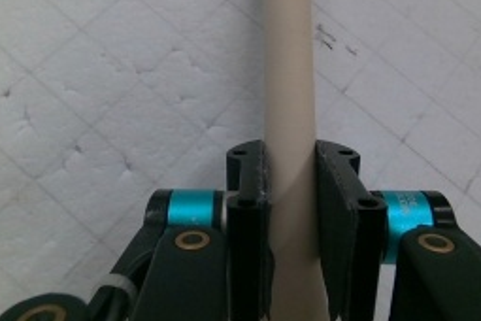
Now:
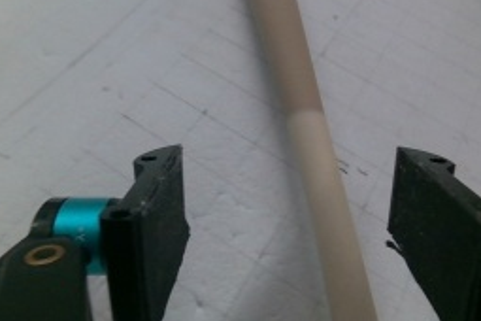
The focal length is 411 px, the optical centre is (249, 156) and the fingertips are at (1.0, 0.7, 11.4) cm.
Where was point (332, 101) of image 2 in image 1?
out of view
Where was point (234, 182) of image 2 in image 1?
[194, 39]
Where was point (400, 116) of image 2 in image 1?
out of view
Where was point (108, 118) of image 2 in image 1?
out of view
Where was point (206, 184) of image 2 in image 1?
[160, 36]
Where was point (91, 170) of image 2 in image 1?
[26, 3]
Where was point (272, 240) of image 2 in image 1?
[226, 110]
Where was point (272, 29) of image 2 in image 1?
out of view
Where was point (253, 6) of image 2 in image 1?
out of view
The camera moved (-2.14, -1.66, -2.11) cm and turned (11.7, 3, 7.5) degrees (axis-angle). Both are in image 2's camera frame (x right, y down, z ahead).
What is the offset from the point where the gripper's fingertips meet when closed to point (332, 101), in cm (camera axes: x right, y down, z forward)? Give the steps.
Match in image 1: out of view, so can't triangulate
Depth by eye ≈ 17.8 cm
Right of the camera = (x - centre x) × depth / focal length = (332 - 249) × 17.8 / 411 = 3.6 cm
Down from the camera = (y - centre y) × depth / focal length = (101 - 156) × 17.8 / 411 = -2.4 cm
From the fingertips = (right, down, depth) - fingertips = (3.6, -2.4, 17.8) - (1.0, 0.7, 11.4) = (2.6, -3.1, 6.4) cm
Between the fingers? no
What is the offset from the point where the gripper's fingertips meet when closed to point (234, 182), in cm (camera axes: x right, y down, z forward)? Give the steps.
Match in image 1: (194, 39)
Lens distortion: small
Corrected for the turn = (194, 39) rotated by (-11.7, -3, -7.5) degrees = (165, 134)
Shift in x = 165 - 234 = -69 px
Pixels from centre = 165 - 249 = -84 px
Depth = (focal length × move right - pixels from centre × move ahead) / shift = (411 × (-2.14) - (-84) × (-2.11)) / (-69) = (-879.54 - 177.24) / (-69) = -1056.78 / (-69) = 15.3 cm
Right of the camera = (x - centre x) × depth / focal length = (234 - 249) × 15.3 / 411 = -0.6 cm
Down from the camera = (y - centre y) × depth / focal length = (182 - 156) × 15.3 / 411 = 1.0 cm
From the fingertips = (right, down, depth) - fingertips = (-0.6, 1.0, 15.3) - (1.0, 0.7, 11.4) = (-1.6, 0.3, 3.9) cm
Between the fingers? no
